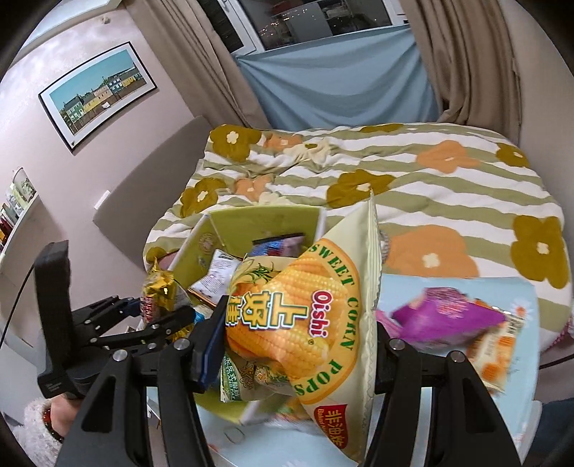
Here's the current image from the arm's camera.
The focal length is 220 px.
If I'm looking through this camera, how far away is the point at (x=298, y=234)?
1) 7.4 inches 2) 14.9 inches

2

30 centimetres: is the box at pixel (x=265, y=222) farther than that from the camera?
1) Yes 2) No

1

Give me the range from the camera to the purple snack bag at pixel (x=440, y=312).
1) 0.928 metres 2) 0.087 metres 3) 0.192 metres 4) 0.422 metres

3

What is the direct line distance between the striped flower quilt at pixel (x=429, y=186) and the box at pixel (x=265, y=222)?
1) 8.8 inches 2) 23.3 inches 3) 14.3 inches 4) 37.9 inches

2

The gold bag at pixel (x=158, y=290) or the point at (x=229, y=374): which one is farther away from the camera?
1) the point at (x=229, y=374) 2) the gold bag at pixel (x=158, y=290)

2

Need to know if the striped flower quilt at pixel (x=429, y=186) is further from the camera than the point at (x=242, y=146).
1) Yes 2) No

2

